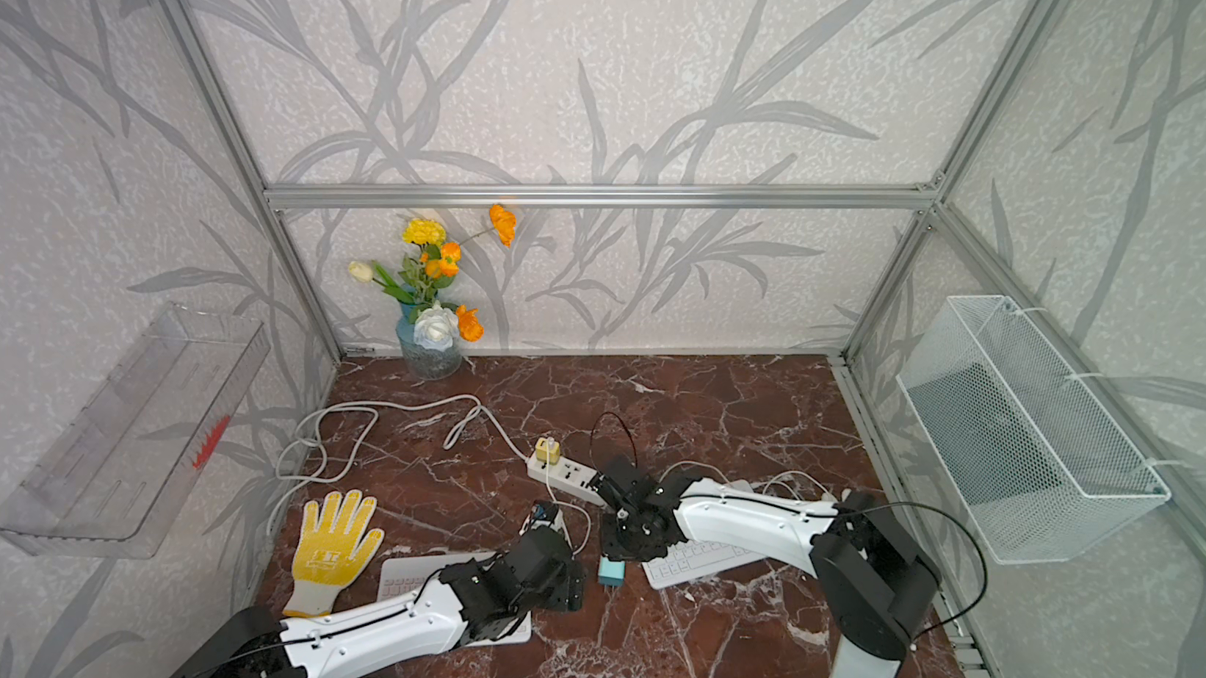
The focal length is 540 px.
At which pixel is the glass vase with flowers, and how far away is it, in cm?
(431, 332), 90.1 cm
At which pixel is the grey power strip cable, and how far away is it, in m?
(363, 405), 1.137 m
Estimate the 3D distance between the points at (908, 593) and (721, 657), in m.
0.403
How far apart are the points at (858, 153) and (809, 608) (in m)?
0.770
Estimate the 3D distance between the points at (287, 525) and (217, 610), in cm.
16.1
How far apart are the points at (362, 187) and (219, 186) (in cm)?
21.8
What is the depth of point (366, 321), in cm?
120.6
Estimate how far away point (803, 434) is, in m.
1.095
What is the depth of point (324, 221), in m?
1.015
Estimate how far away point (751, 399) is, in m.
1.155
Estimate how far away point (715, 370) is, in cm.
120.7
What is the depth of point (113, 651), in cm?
67.6
